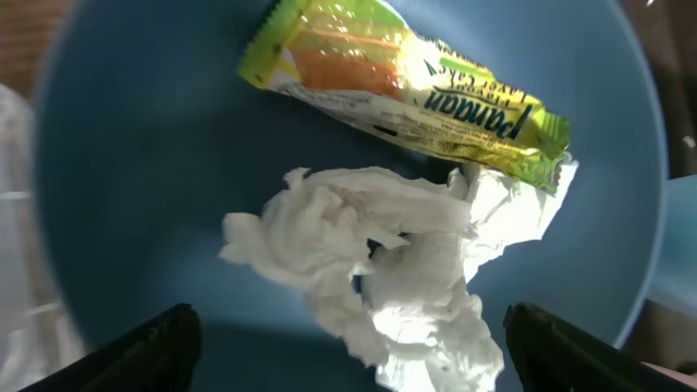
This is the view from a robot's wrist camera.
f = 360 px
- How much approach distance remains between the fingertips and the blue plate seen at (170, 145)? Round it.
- That'd be 2 inches.
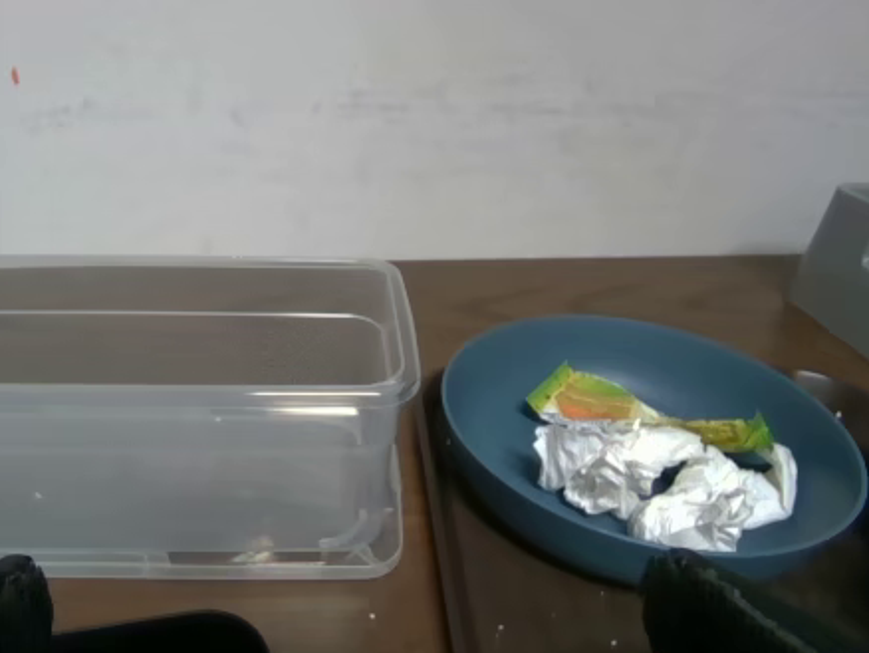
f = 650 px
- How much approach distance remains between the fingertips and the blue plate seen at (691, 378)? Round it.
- That'd be 11 inches.
